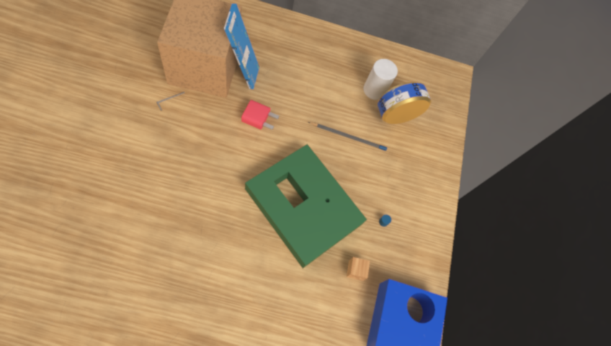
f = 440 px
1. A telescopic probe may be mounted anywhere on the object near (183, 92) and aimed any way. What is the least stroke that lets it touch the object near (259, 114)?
10.7 centimetres.
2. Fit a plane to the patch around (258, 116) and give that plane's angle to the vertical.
89°.
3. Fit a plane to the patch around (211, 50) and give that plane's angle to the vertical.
90°.
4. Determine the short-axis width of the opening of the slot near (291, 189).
2.8 centimetres.
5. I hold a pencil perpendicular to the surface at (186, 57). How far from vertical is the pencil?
90°.
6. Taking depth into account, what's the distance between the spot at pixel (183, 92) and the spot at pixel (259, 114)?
13.5 centimetres.
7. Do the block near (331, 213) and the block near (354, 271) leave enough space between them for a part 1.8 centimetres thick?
Yes.
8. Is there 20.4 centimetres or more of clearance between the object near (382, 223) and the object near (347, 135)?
No.
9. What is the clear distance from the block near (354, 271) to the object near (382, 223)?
6.8 centimetres.
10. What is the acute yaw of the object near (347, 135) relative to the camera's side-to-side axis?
17°.
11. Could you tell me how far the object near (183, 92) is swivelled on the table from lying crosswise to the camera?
30°.
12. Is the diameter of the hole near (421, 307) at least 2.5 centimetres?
Yes.
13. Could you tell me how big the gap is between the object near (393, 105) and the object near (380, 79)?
2.0 centimetres.
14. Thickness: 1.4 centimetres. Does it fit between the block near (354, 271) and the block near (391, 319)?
Yes.
